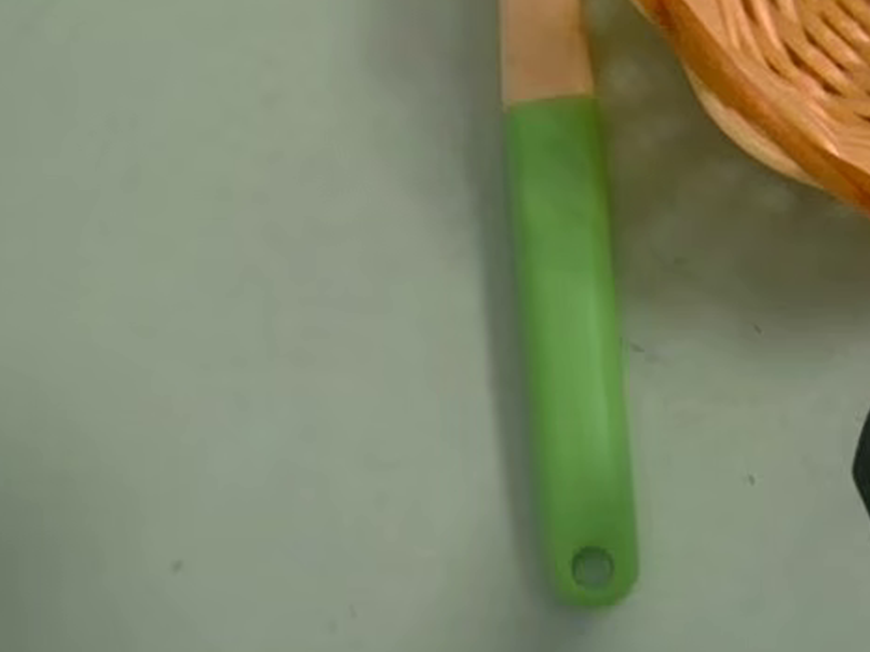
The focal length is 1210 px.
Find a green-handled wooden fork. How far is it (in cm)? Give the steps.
Location: (552, 166)
Edges: (514, 204), (606, 191)
Apparent span = √((606 - 514)² + (204 - 191)²) = 93 px
Actual span ≈ 1.4 cm
Distance = focal length · actual span / apparent span = 1210 · 1.4 / 93 = 18.2 cm
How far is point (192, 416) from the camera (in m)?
0.20
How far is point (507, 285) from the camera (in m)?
0.19
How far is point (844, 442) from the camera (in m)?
0.18
